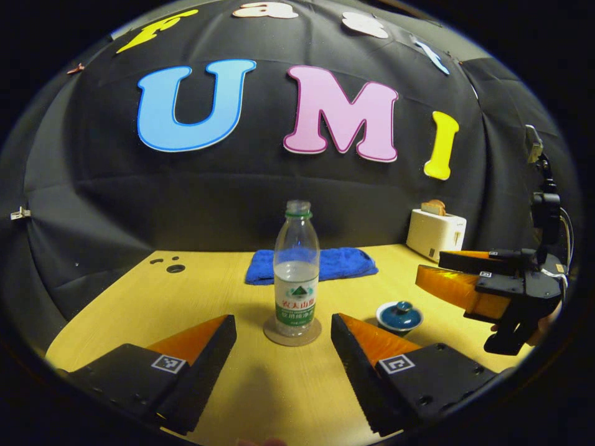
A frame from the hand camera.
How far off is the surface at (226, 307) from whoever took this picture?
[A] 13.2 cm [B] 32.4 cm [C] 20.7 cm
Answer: [B] 32.4 cm
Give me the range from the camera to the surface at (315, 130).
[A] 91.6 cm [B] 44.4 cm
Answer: [B] 44.4 cm
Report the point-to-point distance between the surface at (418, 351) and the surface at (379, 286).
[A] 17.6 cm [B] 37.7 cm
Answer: [B] 37.7 cm
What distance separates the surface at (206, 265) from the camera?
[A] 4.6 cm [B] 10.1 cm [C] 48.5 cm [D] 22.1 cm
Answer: [C] 48.5 cm
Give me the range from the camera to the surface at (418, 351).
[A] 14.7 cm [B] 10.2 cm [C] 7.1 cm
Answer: [C] 7.1 cm
